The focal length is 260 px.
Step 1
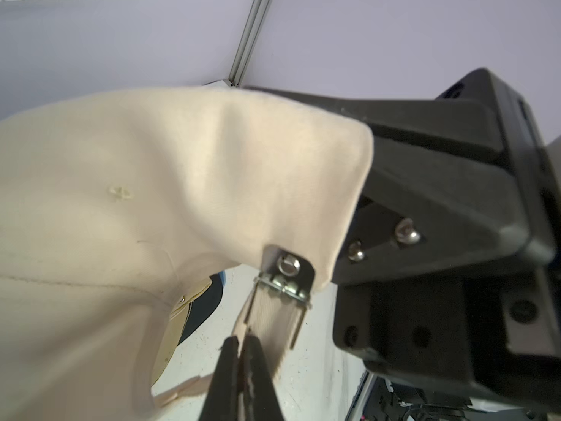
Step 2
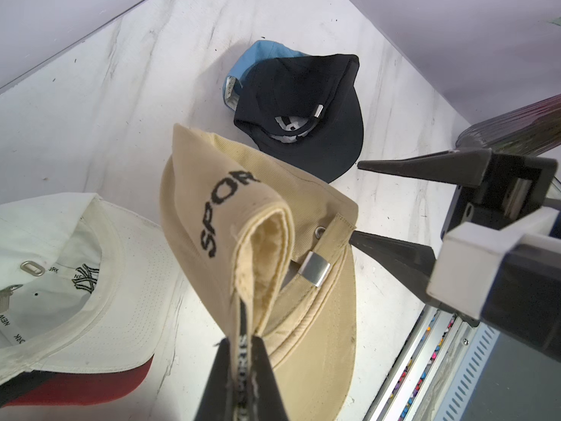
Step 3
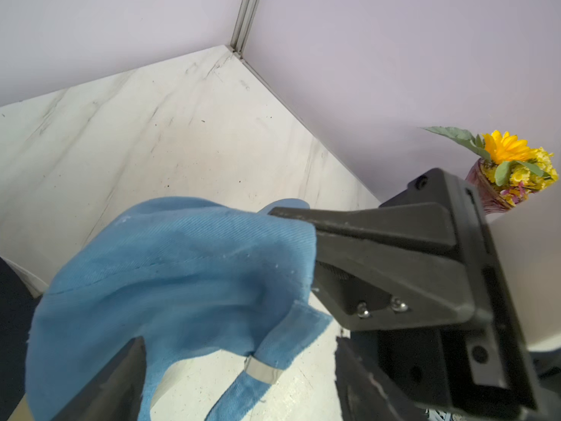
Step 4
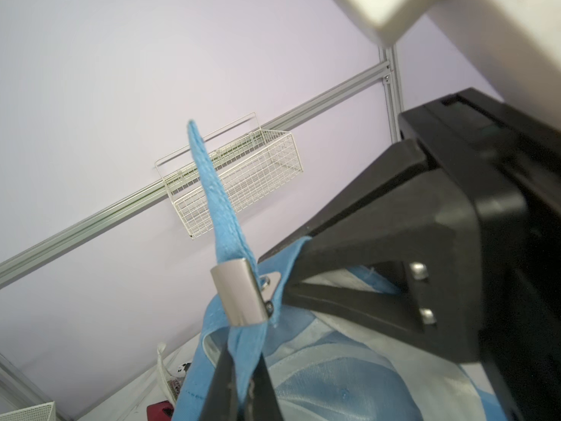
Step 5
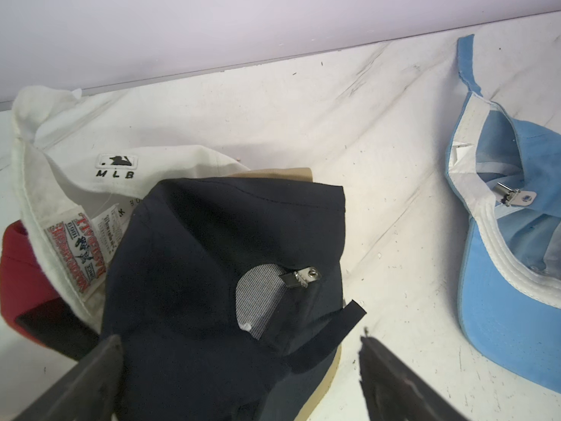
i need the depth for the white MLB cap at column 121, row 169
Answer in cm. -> About 18.5cm from the camera.
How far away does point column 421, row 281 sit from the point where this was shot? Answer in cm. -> Roughly 30.5cm from the viewpoint.
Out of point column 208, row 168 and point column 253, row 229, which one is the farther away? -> Point column 208, row 168 is the more distant one.
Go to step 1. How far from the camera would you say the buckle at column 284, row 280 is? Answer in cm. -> Approximately 8.4cm.
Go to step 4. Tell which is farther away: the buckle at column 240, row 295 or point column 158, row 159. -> Point column 158, row 159.
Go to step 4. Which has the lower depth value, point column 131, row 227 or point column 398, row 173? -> Point column 398, row 173 is nearer the lens.
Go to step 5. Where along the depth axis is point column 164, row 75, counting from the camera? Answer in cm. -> 35.5cm.
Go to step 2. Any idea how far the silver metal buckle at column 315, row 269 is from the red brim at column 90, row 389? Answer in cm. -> 25.0cm or so.
